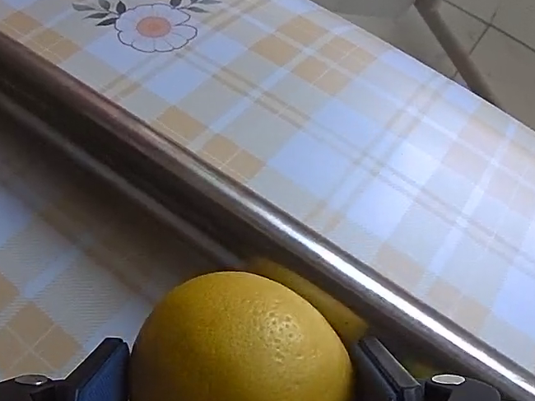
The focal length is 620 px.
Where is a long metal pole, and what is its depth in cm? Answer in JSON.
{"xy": [216, 213], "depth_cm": 19.5}
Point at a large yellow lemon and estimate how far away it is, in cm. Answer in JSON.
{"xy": [239, 377], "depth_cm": 11.3}
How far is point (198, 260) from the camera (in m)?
0.210
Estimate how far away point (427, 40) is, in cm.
109.2
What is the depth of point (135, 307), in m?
0.197
